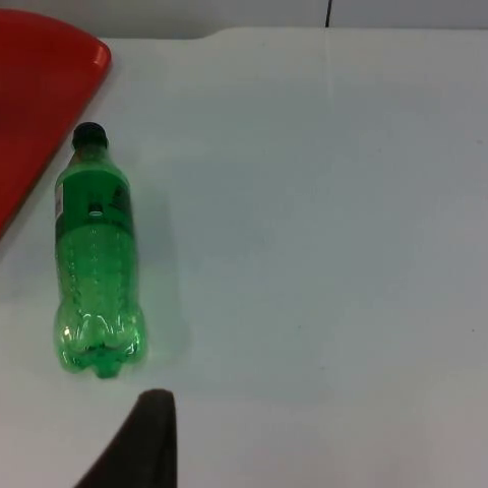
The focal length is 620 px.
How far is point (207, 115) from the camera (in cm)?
62.5
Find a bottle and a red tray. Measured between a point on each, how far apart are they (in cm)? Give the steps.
Bottle: pixel (99, 319), depth ≈ 42.1 cm
Red tray: pixel (11, 76), depth ≈ 66.8 cm
Offset in the image plane ≈ 27.3 cm
Depth offset = 66.8 − 42.1 = 24.7 cm
Distance = √(offset in the image plane² + depth offset²) = √(27.3² + 24.7²) = 36.8 cm
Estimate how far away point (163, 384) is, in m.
0.432
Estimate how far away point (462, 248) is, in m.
0.504
